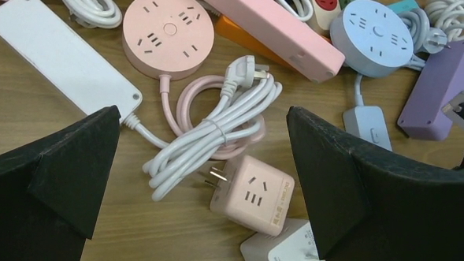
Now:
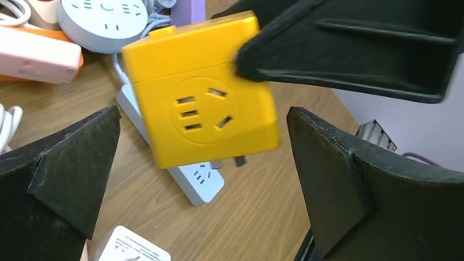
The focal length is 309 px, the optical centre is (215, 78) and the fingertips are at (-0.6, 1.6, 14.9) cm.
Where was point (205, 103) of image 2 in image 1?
out of view
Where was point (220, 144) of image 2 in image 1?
out of view
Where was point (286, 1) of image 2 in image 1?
out of view
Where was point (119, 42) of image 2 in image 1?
[374, 67]
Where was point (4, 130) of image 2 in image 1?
[269, 96]
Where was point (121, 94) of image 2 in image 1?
[351, 113]
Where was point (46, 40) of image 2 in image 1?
[322, 41]
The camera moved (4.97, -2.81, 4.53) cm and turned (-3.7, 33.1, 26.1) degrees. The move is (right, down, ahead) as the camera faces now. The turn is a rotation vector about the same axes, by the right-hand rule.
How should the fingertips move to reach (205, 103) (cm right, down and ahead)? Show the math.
Same point in image 1: out of view, so can't triangulate
Estimated depth ≈ 12.9 cm
Right of the camera = (x − centre x) × depth / focal length = (205 − 215) × 12.9 / 309 = -0.4 cm
Down from the camera = (y − centre y) × depth / focal length = (103 − 78) × 12.9 / 309 = 1.0 cm
Offset = (right, down, depth) − fingertips = (-0.4, 1.0, 12.9) − (-0.6, 1.6, 14.9) = (0.2, -0.6, -2.0) cm
If I closed now, would that point be between the fingertips? no
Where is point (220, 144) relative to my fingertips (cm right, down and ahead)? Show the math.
Same point in image 1: out of view, so can't triangulate
Estimated depth ≈ 13.4 cm
Right of the camera = (x − centre x) × depth / focal length = (220 − 215) × 13.4 / 309 = 0.2 cm
Down from the camera = (y − centre y) × depth / focal length = (144 − 78) × 13.4 / 309 = 2.9 cm
Offset = (right, down, depth) − fingertips = (0.2, 2.9, 13.4) − (-0.6, 1.6, 14.9) = (0.8, 1.3, -1.5) cm
If I closed now, would that point be between the fingertips? yes
